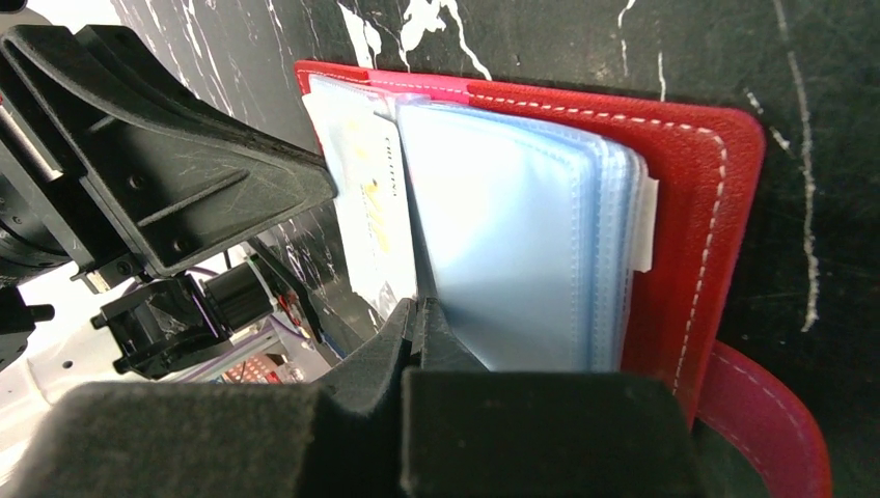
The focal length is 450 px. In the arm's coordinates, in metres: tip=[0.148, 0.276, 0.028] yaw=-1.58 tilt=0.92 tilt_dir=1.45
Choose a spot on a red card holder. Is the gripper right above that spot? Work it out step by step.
Red card holder: pixel (697, 142)
Where the gripper would land: (454, 284)
Gap right in the image ≈ 0.055 m
Gap up in the image ≈ 0.083 m
Image right, in the arm's axes = (cos(yaw), sin(yaw)) = (cos(-1.58), sin(-1.58)) = (-0.009, -1.000)
Image up, in the arm's axes = (-sin(yaw), cos(yaw)) = (1.000, -0.009)
Move = gap right × image right + gap up × image up = 0.055 × (-0.009, -1.000) + 0.083 × (1.000, -0.009) = (0.083, -0.056) m
New position = tip + move = (0.148, 0.276) + (0.083, -0.056) = (0.231, 0.220) m
Length of the move = √(0.083² + (-0.056)²) = 0.100 m
Lined up (within 0.02 m)? 0.100 ≥ 0.02, so no
